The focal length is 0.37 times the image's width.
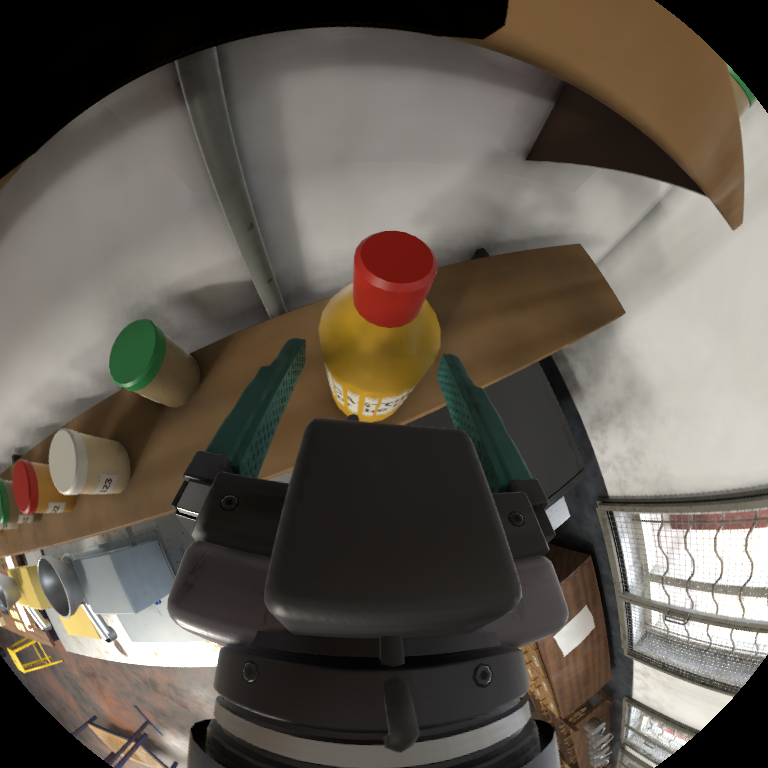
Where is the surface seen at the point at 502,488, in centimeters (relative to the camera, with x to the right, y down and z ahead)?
(3.8, 3.4, 8.2)

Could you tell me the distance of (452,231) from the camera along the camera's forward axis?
269 mm

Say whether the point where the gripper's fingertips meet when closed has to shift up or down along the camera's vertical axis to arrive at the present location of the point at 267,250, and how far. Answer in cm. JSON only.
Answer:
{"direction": "up", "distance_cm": 9.1}

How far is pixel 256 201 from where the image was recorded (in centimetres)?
14.8

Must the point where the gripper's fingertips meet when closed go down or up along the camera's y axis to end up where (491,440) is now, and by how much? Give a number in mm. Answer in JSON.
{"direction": "down", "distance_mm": 37}

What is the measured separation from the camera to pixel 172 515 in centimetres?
62.5

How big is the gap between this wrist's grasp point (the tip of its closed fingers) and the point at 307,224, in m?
0.122

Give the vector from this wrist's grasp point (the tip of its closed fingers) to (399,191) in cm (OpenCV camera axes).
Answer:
(1.9, -14.0, 2.4)

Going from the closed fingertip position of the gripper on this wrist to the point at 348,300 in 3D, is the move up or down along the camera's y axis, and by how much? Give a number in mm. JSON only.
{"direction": "up", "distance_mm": 18}

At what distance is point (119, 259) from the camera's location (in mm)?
119

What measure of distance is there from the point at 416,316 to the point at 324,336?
0.044m

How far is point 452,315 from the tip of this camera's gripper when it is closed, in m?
0.126

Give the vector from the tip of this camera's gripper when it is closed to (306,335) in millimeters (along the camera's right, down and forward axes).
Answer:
(-61, -27, 69)

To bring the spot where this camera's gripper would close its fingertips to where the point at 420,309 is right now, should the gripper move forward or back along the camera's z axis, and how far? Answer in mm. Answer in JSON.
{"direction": "back", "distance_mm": 63}

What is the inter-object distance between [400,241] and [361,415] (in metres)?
0.131

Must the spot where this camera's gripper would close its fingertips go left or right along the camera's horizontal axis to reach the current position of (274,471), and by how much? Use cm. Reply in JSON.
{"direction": "left", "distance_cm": 7.8}

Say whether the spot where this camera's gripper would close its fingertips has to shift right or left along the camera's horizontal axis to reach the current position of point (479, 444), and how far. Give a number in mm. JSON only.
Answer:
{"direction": "right", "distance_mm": 43}

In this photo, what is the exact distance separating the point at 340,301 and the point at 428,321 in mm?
39

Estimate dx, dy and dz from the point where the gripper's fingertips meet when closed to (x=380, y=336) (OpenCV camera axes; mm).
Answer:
(5, -3, -60)

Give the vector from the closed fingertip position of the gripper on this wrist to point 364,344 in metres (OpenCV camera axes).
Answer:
(-0.001, 0.000, -0.056)
